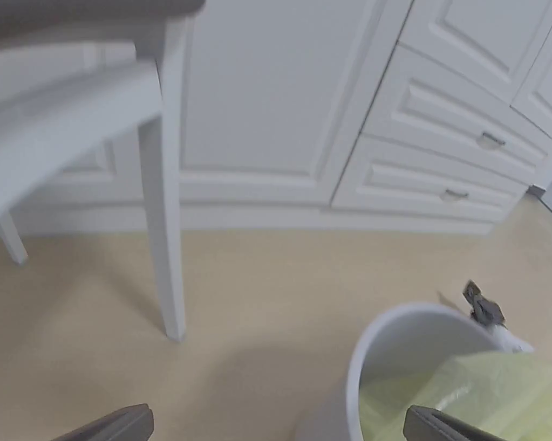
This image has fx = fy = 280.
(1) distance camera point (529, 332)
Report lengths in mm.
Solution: 599 mm.
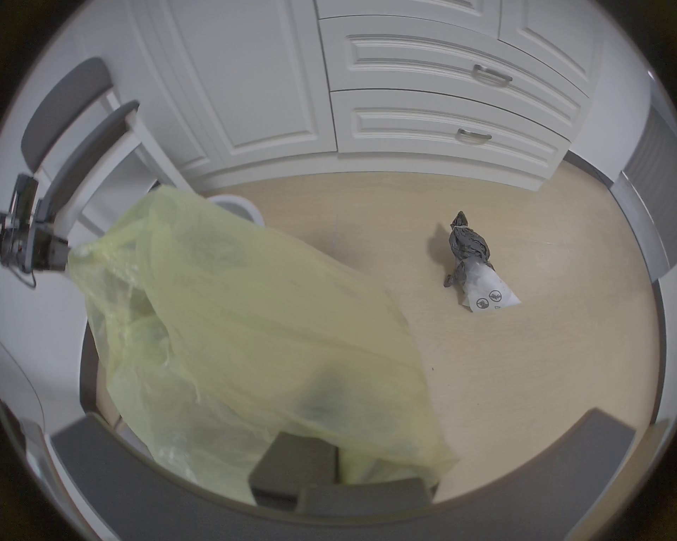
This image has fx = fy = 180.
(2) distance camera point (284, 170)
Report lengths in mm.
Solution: 576 mm.
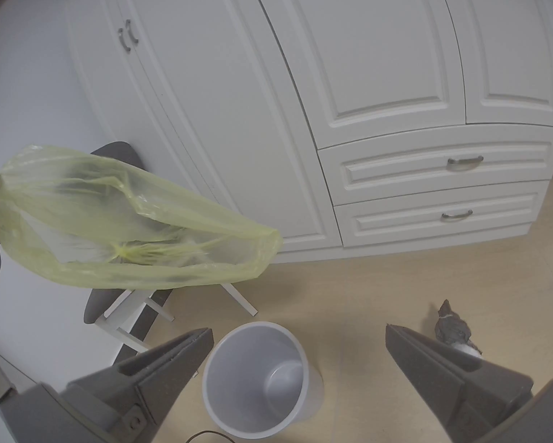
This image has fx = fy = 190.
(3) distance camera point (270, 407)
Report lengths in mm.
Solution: 370 mm.
